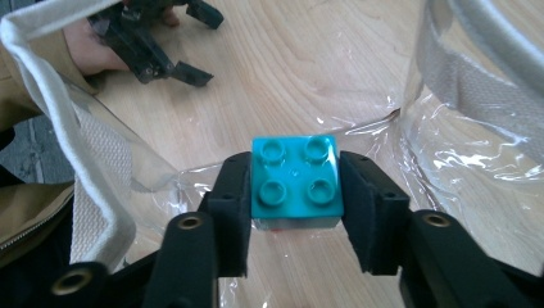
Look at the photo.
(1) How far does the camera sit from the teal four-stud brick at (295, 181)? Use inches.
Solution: ~3.9 in.
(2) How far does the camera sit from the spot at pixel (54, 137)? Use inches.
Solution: ~42.9 in.
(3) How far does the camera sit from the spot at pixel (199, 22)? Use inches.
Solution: ~13.8 in.
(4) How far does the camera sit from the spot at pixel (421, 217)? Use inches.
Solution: ~2.7 in.
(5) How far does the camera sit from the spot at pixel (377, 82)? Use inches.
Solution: ~11.7 in.
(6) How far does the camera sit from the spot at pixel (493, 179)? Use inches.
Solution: ~10.0 in.
